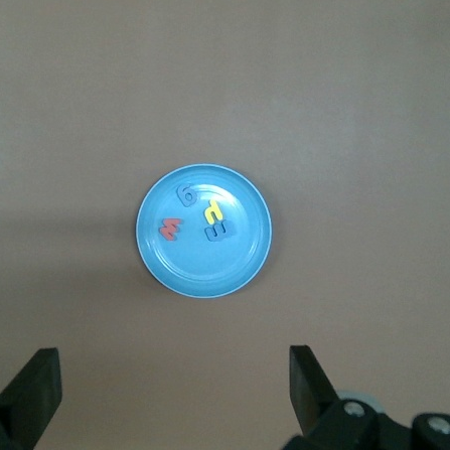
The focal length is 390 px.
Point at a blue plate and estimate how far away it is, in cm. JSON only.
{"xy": [204, 218], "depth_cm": 58.4}
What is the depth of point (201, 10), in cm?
56.2
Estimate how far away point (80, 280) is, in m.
0.602
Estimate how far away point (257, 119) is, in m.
0.573
